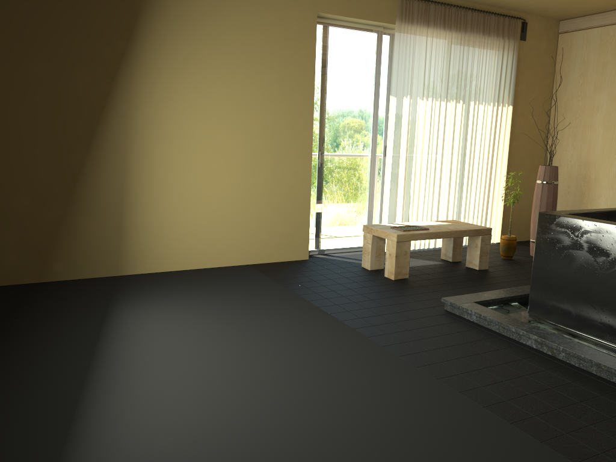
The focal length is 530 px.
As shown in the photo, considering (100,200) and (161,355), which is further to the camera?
(100,200)

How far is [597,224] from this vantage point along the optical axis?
10.4 ft

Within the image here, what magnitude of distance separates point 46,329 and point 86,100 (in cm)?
182

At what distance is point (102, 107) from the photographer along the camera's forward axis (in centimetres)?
415

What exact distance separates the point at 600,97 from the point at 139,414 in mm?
5863

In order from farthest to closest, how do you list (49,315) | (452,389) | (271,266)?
(271,266) > (49,315) > (452,389)

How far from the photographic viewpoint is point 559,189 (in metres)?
6.45

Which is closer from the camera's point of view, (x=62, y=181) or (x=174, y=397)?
(x=174, y=397)

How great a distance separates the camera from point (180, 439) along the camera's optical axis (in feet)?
6.86

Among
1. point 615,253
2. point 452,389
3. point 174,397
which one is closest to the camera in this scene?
point 174,397

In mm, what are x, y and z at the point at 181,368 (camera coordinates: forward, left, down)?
(2721, 643, 743)

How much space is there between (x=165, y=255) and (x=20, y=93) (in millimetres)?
1645

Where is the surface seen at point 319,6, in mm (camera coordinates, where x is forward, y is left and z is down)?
(4874, -107, -1979)

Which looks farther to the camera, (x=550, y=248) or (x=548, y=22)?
(x=548, y=22)

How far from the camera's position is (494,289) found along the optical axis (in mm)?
4390

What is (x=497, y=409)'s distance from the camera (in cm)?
241

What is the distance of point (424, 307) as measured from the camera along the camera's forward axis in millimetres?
3862

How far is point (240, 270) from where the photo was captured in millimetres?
4729

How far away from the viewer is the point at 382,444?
2.11m

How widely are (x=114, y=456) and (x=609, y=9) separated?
6.33m

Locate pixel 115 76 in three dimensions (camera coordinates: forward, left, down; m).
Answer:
(4.16, 1.50, -1.14)

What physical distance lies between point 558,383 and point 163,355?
205 centimetres

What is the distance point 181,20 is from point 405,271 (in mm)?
2788
